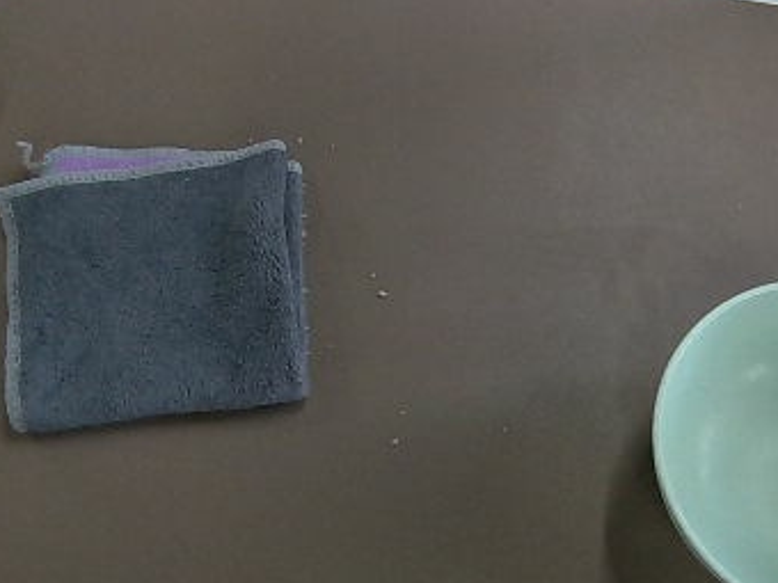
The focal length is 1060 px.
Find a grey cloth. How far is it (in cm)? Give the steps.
Position in the image: (156, 302)
Edge pixels: (9, 294), (300, 264)
Size in pixels = √((300 − 9)² + (294 − 264)²) = 293 px
Physical size ≈ 12.4 cm
Depth = focal length × physical size / size in pixels = 1060 × 12.4 / 293 = 44.9 cm
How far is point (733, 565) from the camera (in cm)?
39.5
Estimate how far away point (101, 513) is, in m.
0.430
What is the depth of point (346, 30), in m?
0.523
